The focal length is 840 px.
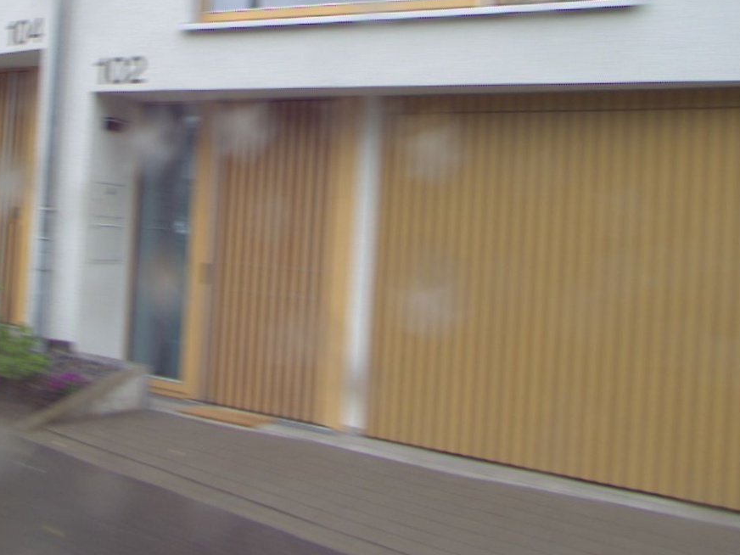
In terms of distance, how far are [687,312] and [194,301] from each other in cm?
369

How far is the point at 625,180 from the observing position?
5337 millimetres

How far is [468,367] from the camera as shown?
5.66 m

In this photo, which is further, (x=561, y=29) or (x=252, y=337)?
(x=252, y=337)

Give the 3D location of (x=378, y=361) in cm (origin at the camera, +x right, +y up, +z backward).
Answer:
(4, -55, -589)

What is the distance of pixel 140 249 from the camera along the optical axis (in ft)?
20.5

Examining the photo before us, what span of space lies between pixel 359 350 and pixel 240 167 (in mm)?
1593

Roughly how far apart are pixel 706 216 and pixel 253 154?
295 cm

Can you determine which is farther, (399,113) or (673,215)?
(399,113)

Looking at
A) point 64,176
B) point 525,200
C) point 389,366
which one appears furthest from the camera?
point 64,176

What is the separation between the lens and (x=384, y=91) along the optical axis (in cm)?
541

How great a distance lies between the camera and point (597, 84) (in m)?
5.09

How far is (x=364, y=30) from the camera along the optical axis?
5.43 meters

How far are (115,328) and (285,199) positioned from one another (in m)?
1.55

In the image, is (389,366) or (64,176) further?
(64,176)

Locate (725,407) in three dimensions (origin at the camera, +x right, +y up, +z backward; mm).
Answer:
(1901, -674, -5173)

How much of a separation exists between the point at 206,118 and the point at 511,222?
2.75 meters

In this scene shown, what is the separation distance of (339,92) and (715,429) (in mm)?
2860

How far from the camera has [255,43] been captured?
5.63m

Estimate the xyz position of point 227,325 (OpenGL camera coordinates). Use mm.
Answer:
(-1084, -356, -6300)

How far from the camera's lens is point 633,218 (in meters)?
5.32

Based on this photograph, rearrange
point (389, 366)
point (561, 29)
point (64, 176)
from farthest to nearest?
point (64, 176) > point (389, 366) > point (561, 29)

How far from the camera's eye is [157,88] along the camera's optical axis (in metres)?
5.83
